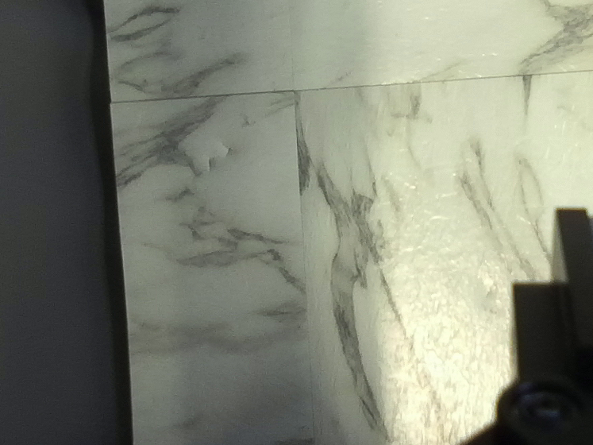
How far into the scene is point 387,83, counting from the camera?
25.0 in
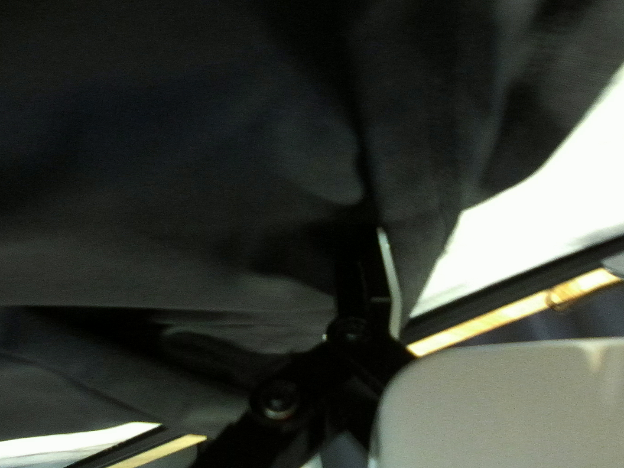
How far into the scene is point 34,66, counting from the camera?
3.8 in
